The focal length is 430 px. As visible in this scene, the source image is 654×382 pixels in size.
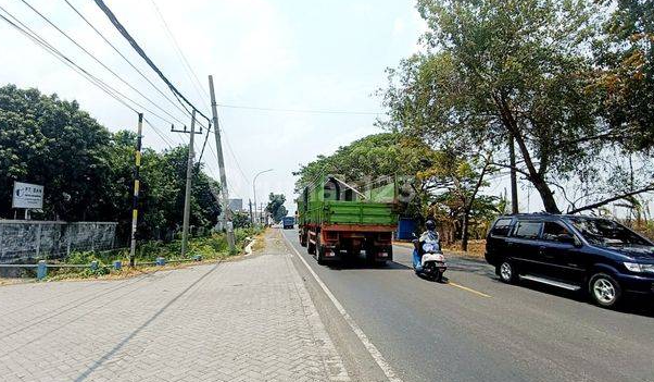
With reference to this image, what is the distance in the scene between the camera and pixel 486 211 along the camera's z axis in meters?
27.3

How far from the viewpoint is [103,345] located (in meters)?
5.44

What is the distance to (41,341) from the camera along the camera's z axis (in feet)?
18.8

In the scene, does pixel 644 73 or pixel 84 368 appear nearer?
pixel 84 368

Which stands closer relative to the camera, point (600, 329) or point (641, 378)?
point (641, 378)

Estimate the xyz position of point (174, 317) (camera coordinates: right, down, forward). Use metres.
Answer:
(-2.56, 2.11, 7.14)

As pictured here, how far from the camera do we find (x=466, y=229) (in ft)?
73.1

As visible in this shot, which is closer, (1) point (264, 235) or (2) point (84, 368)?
(2) point (84, 368)

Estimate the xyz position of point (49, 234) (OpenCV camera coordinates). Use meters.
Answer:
(-13.81, 2.17, 20.97)

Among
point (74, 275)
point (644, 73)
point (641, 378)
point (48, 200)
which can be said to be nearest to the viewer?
point (641, 378)

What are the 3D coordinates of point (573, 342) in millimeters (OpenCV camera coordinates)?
(3139, 1930, 5636)

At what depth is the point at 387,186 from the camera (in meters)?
20.9

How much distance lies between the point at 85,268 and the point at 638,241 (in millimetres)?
16430

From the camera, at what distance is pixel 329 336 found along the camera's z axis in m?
5.85

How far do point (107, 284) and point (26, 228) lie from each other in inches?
417

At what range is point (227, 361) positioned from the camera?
15.6ft

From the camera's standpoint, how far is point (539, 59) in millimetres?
12992

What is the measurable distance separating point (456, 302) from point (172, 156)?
3572 centimetres

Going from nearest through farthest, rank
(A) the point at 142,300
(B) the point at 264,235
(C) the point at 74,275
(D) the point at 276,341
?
(D) the point at 276,341 → (A) the point at 142,300 → (C) the point at 74,275 → (B) the point at 264,235

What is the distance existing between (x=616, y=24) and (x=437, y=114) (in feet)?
18.5

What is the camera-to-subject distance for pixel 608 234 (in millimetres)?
9103

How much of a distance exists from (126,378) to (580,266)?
8.26 meters

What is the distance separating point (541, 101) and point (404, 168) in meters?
13.0
